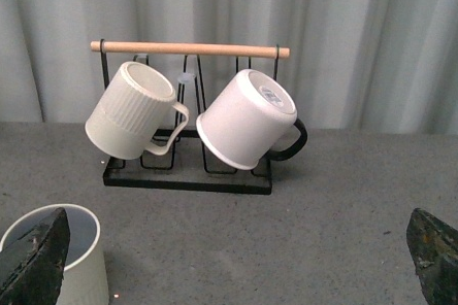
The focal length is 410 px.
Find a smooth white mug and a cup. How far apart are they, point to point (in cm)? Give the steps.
Smooth white mug: at (254, 110), depth ≈ 44.6 cm
Cup: at (137, 100), depth ≈ 46.3 cm
Offset in the image plane ≈ 12.9 cm
Depth offset = 46.3 - 44.6 = 1.7 cm
Straight-line distance = √(offset in the image plane² + depth offset²) = √(12.9² + 1.7²) = 13.0 cm
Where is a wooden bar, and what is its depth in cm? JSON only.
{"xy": [111, 46], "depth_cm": 52.0}
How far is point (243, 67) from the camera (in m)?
0.562
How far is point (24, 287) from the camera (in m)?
0.077
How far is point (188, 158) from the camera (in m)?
0.601
